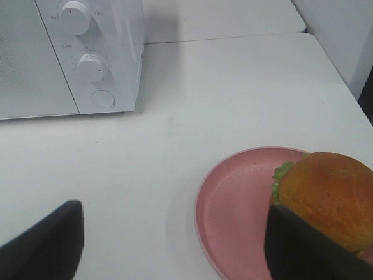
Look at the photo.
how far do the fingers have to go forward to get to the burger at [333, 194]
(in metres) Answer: 0.145 m
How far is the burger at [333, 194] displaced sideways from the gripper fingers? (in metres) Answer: 0.141 m right
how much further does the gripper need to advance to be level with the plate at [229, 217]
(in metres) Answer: 0.231 m
